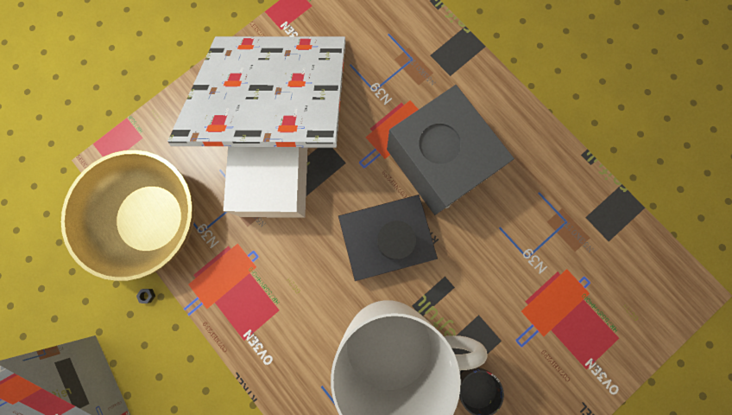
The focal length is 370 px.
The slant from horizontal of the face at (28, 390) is 41 degrees.
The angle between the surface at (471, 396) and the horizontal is 0 degrees.
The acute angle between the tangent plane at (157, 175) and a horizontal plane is 43 degrees.
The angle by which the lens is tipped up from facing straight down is 8 degrees.
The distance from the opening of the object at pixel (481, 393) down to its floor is 1.3 cm.
